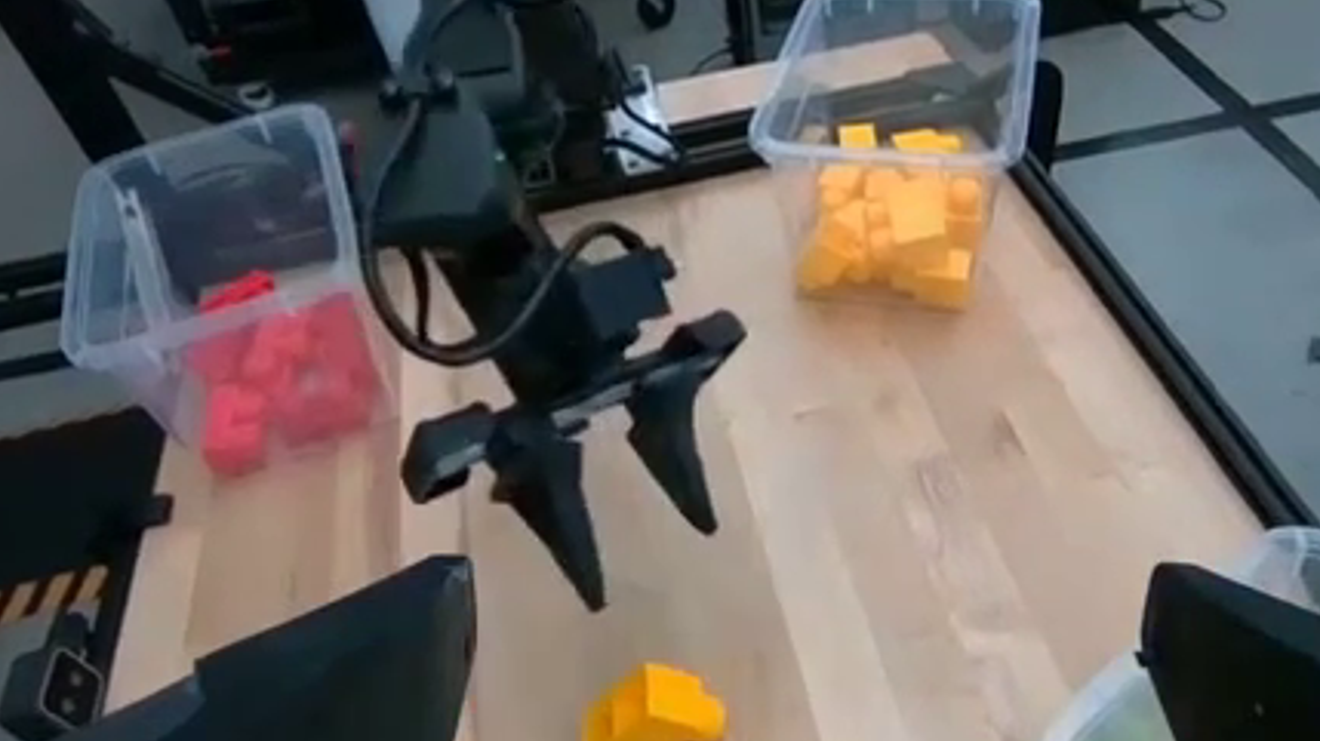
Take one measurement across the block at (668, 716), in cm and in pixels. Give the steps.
Actual size ≈ 7.8 cm
Edges: (586, 716), (727, 716)
Size in the image = 727 - 586 = 141 px
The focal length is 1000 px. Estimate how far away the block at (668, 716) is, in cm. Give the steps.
Depth = focal length × actual size / size in the image = 1000 × 7.8 / 141 = 55.3 cm
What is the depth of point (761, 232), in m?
0.86
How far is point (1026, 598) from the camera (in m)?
0.59
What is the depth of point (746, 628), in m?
0.60
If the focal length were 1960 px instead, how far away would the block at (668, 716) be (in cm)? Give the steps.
Depth = focal length × actual size / size in the image = 1960 × 7.8 / 141 = 108.4 cm
